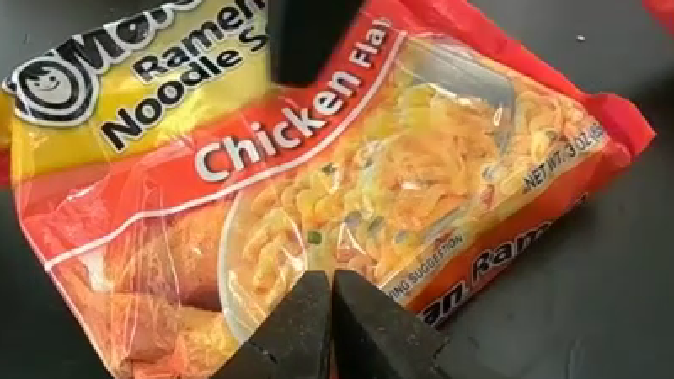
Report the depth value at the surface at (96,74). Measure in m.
0.123
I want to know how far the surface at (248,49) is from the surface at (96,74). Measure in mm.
37
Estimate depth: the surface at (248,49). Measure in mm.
134
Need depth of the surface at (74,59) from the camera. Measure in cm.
12.3
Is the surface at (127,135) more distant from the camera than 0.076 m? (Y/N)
Y
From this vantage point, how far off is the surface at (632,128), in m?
0.147
